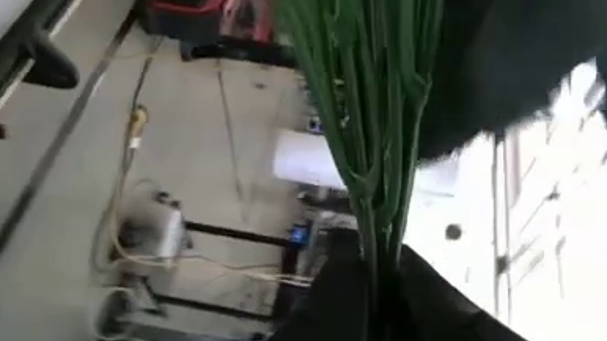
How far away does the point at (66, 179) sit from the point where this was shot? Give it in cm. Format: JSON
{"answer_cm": 215.2}
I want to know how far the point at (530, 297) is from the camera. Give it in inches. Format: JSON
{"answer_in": 147.0}
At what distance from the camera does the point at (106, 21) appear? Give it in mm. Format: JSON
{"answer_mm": 2220}
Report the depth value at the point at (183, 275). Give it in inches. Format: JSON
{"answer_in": 128.0}
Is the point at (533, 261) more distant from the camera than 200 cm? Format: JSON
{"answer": true}
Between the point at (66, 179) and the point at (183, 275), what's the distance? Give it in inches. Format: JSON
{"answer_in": 50.7}
